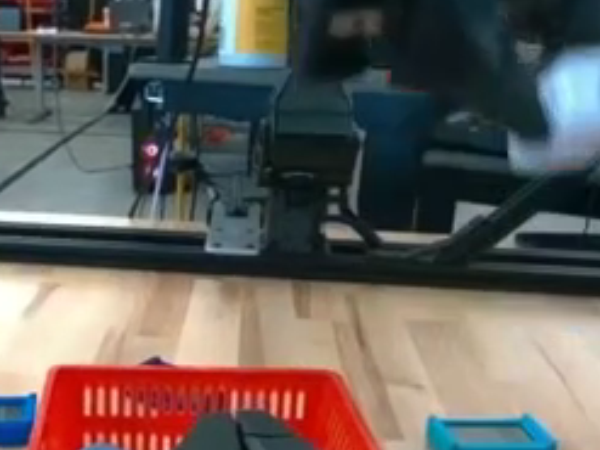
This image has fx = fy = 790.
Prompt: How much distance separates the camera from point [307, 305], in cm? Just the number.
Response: 67.0

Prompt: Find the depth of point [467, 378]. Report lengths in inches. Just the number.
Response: 22.1

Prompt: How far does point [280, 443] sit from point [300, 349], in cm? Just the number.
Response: 49.9

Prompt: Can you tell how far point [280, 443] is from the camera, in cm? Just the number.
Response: 9.1

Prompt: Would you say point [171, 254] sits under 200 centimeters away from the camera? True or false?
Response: True

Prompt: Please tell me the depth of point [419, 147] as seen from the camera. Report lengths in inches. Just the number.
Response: 40.9

